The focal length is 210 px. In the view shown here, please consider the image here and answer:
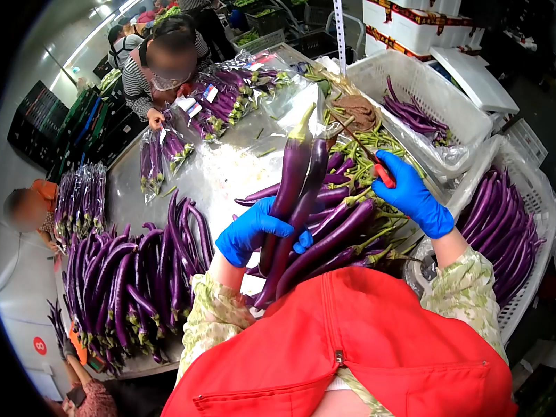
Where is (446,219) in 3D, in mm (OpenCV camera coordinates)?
(251, 17, 246)

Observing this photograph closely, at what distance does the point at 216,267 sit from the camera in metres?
0.33

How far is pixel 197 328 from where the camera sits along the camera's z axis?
11.70 inches

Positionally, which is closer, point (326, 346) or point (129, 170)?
point (326, 346)

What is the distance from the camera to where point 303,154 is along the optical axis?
0.810 ft

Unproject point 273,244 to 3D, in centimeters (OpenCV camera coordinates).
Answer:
(-0.7, 5.4, 32.2)

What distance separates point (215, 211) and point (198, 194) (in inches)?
4.22

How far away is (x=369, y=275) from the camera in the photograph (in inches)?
14.04

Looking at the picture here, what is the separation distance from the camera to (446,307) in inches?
9.40

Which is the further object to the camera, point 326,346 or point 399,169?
point 399,169

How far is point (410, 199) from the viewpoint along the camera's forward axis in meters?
0.27

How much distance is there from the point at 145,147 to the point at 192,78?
0.38 meters

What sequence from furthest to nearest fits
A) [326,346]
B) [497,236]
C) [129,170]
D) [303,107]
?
[129,170]
[303,107]
[497,236]
[326,346]

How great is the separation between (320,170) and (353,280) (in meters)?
0.20

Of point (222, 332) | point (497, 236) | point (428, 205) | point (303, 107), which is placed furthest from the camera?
point (303, 107)

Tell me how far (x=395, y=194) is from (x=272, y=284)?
250mm

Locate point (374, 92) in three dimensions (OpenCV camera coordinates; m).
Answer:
(0.489, -0.623, 0.922)

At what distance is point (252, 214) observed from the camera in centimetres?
30.4

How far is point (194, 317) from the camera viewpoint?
0.31 metres

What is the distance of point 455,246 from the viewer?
24.0cm

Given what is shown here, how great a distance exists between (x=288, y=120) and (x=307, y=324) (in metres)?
0.65

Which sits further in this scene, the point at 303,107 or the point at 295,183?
the point at 303,107

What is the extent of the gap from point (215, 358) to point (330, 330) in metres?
0.15
